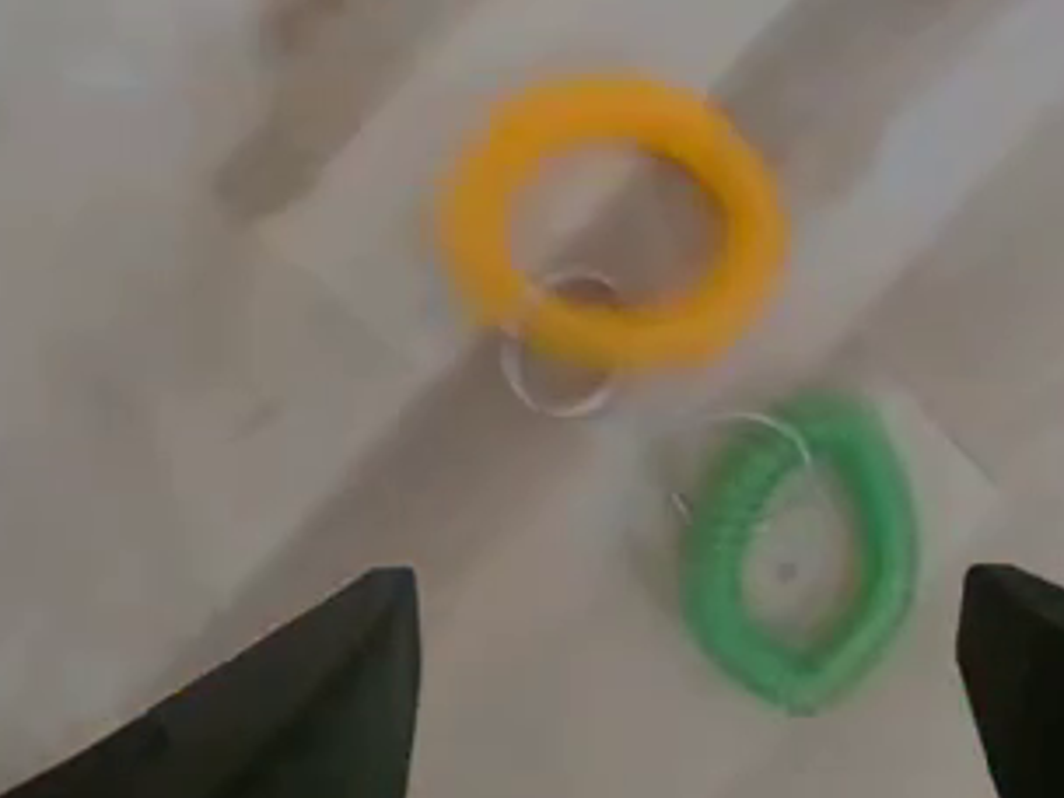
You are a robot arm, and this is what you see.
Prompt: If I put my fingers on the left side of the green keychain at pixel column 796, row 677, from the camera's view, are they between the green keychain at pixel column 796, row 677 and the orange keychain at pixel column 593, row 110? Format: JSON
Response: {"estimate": "yes"}

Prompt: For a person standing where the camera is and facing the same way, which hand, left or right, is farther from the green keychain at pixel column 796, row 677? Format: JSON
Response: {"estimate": "left"}

